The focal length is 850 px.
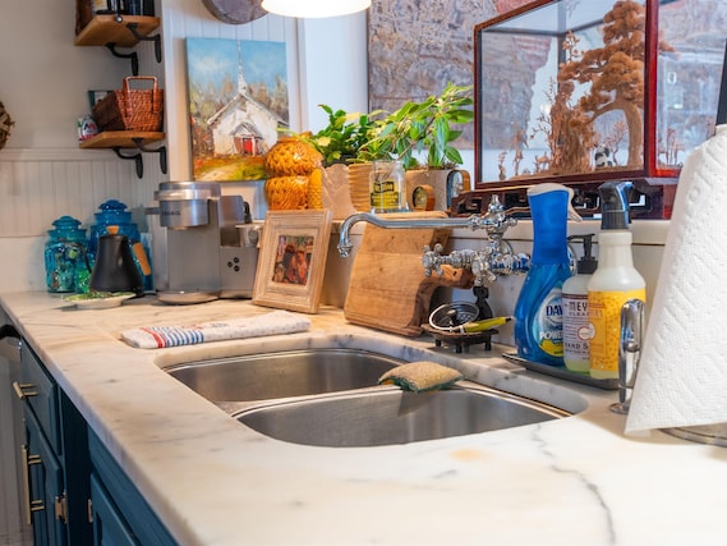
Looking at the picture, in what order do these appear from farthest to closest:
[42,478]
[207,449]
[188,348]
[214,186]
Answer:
[214,186] → [42,478] → [188,348] → [207,449]

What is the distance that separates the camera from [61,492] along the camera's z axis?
5.34ft

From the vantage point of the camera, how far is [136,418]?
102 cm

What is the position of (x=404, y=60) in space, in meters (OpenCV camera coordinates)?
(0.15, -0.76, 3.02)

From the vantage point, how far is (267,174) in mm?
2503

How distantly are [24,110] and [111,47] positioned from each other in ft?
1.20

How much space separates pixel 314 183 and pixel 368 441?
1.08 m

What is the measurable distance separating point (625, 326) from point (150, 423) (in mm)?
559

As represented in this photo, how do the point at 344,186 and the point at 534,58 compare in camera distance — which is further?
the point at 344,186

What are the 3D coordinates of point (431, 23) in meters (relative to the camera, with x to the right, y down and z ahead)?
(0.25, -0.91, 3.08)

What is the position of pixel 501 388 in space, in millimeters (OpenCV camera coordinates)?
(201, 167, 1228)

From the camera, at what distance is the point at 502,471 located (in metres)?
0.77

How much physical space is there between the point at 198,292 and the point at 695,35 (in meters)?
1.57

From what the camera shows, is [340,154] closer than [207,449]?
No

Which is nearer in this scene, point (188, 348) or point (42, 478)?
point (188, 348)

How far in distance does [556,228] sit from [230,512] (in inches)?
27.3

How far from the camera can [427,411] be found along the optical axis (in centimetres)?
127

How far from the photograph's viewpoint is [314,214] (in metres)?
2.06

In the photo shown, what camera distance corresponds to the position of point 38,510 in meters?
2.04

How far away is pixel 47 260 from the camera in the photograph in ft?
9.45

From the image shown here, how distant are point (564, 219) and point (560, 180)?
4.7 inches

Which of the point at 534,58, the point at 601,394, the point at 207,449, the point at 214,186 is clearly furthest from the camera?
the point at 214,186

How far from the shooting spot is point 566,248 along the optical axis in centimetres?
121
